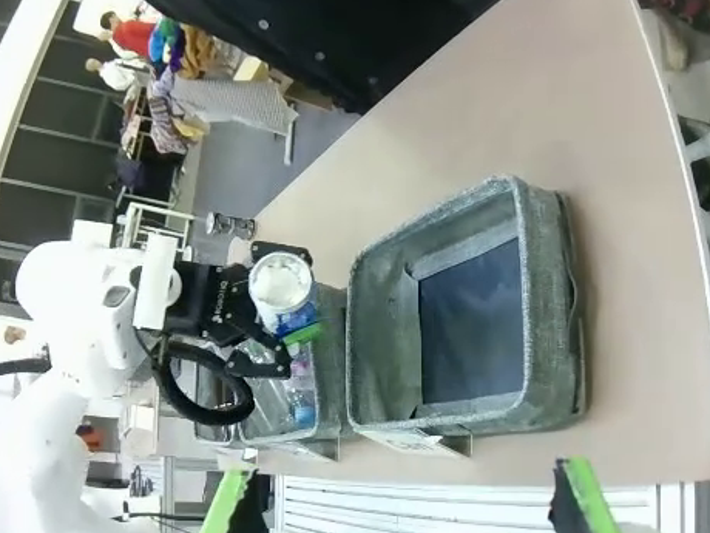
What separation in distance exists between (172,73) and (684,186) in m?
2.587

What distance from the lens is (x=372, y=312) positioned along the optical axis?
0.699m

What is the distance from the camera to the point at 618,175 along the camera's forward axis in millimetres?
472

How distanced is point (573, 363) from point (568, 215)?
153 millimetres

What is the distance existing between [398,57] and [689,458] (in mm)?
742

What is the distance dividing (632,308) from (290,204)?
2.678ft

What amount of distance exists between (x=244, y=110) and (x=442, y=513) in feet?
7.891

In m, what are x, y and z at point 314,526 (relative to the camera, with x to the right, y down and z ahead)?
(-0.094, 0.548, 1.094)

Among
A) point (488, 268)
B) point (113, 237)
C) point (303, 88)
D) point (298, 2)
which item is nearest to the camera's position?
point (488, 268)

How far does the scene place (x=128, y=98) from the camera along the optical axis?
6.063 meters

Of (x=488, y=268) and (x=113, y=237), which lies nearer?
(x=488, y=268)

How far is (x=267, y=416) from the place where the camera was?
92.3cm

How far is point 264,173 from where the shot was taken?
3.759 meters

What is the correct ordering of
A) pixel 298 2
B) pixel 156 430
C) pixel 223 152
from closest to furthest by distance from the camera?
pixel 298 2 < pixel 156 430 < pixel 223 152

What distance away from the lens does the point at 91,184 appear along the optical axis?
20.147 feet

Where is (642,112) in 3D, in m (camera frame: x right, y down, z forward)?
(0.263, -0.149, 0.457)

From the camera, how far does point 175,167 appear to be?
6.373m

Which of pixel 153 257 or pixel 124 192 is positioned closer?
pixel 153 257

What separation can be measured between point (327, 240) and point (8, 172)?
6108mm

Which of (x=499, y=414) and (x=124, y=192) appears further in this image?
(x=124, y=192)

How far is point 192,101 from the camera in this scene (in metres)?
2.606

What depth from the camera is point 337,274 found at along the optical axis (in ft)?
2.979

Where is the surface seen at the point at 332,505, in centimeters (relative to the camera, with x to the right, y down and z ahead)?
(-5.1, 48.0, 105.1)
